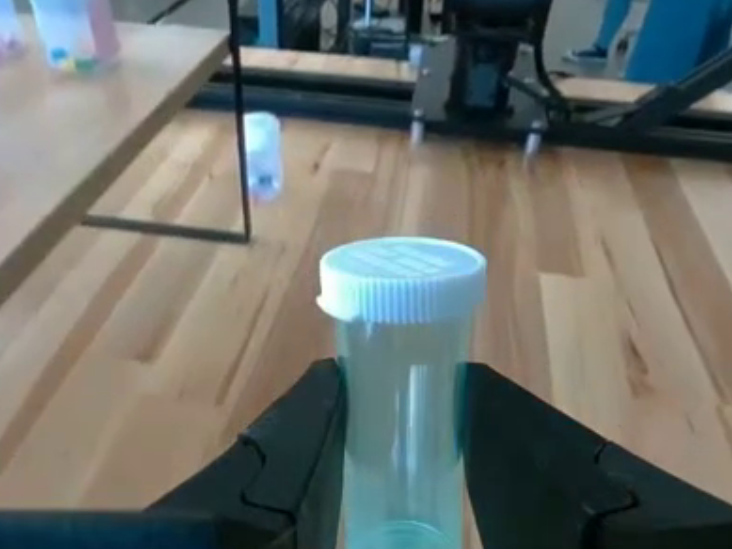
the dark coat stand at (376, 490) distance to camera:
not found
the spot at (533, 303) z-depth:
15.5 inches
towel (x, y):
not found
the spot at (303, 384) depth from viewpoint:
3.7 inches
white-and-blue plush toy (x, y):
white-and-blue plush toy not visible
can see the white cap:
true
